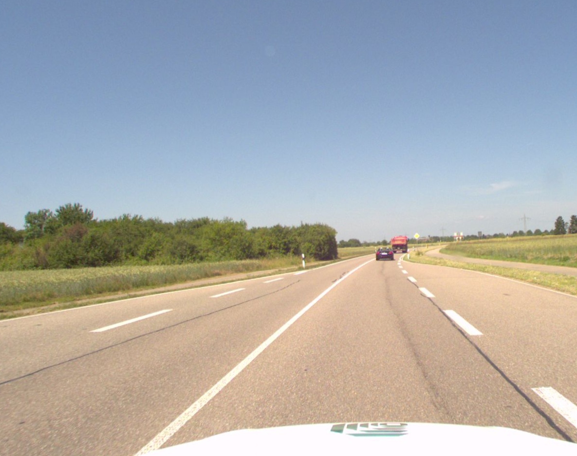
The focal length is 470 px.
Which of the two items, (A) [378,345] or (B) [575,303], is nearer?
(A) [378,345]

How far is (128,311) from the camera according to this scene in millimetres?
12517

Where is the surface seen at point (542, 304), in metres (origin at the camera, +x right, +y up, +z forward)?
(6.19, -1.83, 10.62)

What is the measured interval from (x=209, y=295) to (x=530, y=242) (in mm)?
47439

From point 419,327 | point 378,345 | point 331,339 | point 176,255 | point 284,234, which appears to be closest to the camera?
point 378,345

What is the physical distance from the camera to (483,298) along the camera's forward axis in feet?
40.7

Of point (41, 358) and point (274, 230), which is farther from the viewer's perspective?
point (274, 230)

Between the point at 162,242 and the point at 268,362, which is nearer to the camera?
the point at 268,362

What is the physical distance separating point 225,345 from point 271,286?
1134 cm

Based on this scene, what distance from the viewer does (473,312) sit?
991 centimetres

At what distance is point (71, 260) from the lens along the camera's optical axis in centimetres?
5463

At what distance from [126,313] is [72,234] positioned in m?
47.6

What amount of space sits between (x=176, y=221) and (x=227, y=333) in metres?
74.9

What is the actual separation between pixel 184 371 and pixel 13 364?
262 cm

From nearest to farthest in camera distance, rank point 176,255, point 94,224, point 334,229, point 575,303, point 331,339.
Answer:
point 331,339 → point 575,303 → point 176,255 → point 94,224 → point 334,229

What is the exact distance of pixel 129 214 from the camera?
7050 centimetres

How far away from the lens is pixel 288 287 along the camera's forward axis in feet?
59.5

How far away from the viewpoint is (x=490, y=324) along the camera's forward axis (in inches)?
329

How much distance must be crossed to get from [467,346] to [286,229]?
58132 mm

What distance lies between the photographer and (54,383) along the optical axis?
591 centimetres

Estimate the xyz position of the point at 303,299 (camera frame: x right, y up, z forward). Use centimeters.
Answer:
(51, -204, 1357)

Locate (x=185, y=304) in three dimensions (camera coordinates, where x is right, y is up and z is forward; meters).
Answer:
(-2.72, -2.09, 13.60)

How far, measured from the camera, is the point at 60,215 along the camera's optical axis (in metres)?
74.4
